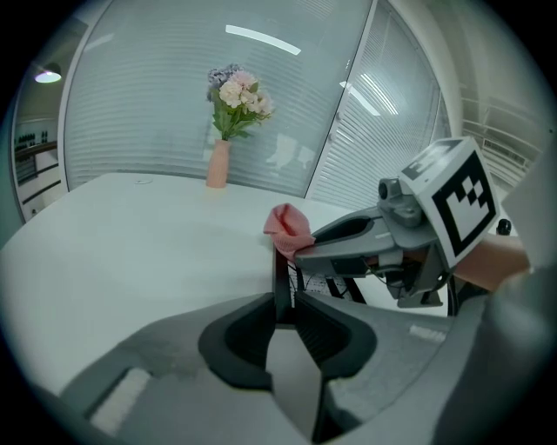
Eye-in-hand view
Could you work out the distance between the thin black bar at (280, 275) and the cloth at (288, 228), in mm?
53 mm
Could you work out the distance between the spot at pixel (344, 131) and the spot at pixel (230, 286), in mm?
640 mm
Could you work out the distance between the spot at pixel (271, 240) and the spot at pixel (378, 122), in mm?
766 mm
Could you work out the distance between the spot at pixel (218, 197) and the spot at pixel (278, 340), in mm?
290 mm
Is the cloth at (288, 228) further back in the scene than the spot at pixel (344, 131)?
no
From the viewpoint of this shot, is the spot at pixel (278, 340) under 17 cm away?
yes
